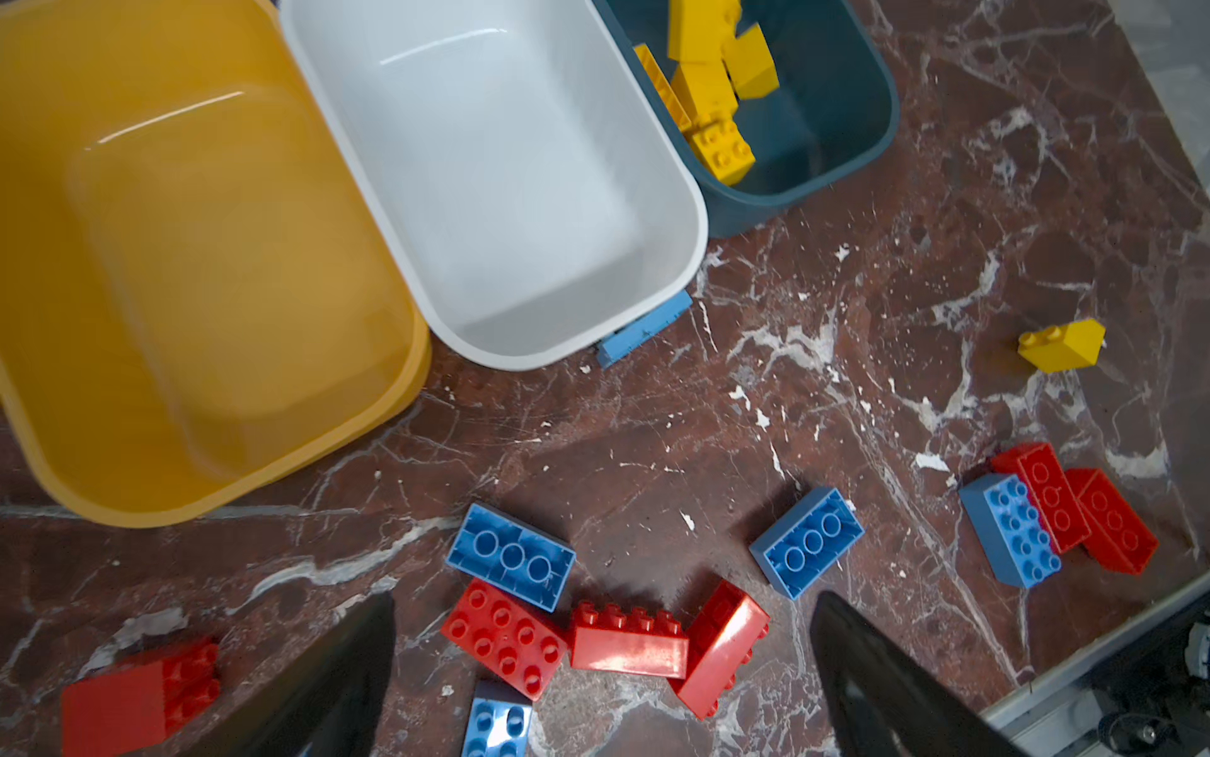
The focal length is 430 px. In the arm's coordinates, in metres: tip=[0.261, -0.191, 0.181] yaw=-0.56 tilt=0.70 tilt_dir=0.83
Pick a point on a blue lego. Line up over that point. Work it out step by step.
Blue lego: at (511, 554)
Where the gripper would land: (556, 533)
Gap right in the picture ~ -0.026 m
Gap up in the picture ~ -0.010 m
Picture right, in the arm's axes = (cos(yaw), sin(yaw)) = (cos(-0.56), sin(-0.56)) = (0.847, -0.531)
Picture up, in the arm's axes = (-sin(yaw), cos(yaw)) = (0.531, 0.847)
Move = gap right * picture right + gap up * picture up = -0.026 * (0.847, -0.531) + (-0.010) * (0.531, 0.847) = (-0.027, 0.005) m
Target = tip + move = (0.261, -0.191) + (-0.027, 0.005) = (0.234, -0.186) m
Length of the move = sqrt((-0.027)**2 + 0.005**2) = 0.027 m
Lined up already (within 0.02 m)? 0.027 >= 0.02, so no
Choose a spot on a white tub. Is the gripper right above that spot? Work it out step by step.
White tub: at (498, 164)
Where the gripper would land: (556, 533)
Gap right in the picture ~ -0.044 m
Gap up in the picture ~ 0.224 m
Picture right, in the arm's axes = (cos(yaw), sin(yaw)) = (cos(-0.56), sin(-0.56)) = (0.847, -0.531)
Picture up, in the arm's axes = (-sin(yaw), cos(yaw)) = (0.531, 0.847)
Move = gap right * picture right + gap up * picture up = -0.044 * (0.847, -0.531) + 0.224 * (0.531, 0.847) = (0.082, 0.213) m
Target = tip + move = (0.261, -0.191) + (0.082, 0.213) = (0.343, 0.022) m
Length of the move = sqrt(0.082**2 + 0.213**2) = 0.228 m
Lined up (within 0.02 m)? 0.228 >= 0.02, so no
